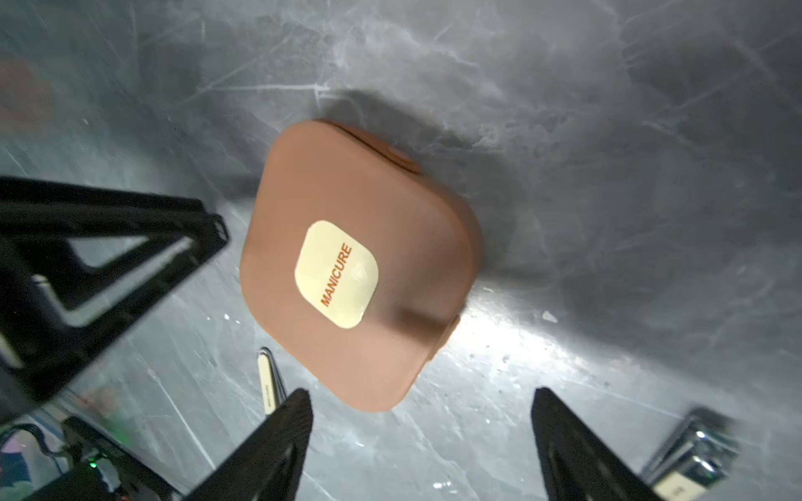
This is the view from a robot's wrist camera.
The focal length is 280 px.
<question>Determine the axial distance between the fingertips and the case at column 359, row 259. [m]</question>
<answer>Approx. 0.036 m.</answer>
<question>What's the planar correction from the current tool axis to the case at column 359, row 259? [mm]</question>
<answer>It's 20 mm left and 33 mm up.</answer>
